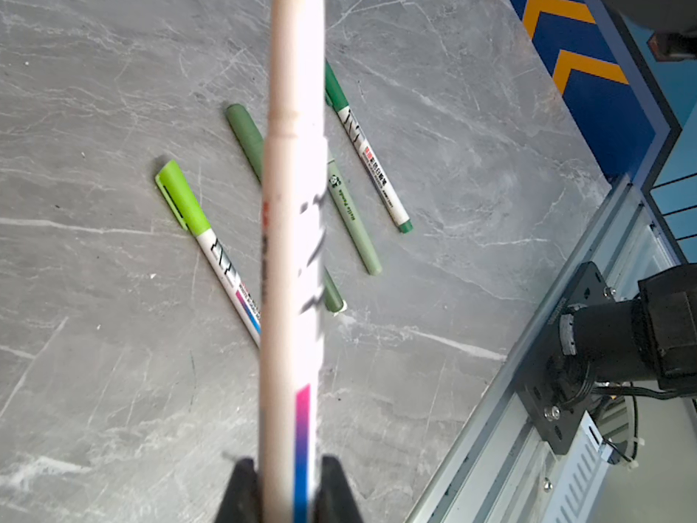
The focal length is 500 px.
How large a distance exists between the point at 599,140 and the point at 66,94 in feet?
2.188

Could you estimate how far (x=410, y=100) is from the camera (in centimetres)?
43.6

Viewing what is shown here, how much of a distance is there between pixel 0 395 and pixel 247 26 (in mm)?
258

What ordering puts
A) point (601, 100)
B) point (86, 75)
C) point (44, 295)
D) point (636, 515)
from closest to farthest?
point (44, 295) < point (86, 75) < point (636, 515) < point (601, 100)

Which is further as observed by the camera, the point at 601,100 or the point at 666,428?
the point at 601,100

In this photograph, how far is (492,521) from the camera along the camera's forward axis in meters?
0.383

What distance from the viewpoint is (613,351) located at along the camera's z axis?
44.9cm

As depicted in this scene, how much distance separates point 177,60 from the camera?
0.289 m

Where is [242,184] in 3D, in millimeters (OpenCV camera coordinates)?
(-68, -46, 303)

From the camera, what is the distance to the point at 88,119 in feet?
0.806

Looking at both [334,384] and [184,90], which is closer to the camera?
[184,90]

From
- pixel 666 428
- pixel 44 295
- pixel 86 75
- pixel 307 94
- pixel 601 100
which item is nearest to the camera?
pixel 307 94

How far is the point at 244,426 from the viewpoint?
0.272 metres

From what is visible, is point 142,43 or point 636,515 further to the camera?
point 636,515

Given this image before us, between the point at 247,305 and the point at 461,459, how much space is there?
0.640 feet

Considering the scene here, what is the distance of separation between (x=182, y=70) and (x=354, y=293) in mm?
176

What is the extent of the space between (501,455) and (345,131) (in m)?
0.255

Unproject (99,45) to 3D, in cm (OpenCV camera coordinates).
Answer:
(-14.2, -11.5, 25.7)

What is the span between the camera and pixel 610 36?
632 mm

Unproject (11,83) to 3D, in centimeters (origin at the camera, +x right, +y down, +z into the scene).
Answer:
(-17.0, -8.3, 22.3)

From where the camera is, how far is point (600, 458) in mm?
491

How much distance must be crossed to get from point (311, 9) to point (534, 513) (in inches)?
16.71

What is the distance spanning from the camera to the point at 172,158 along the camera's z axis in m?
0.274
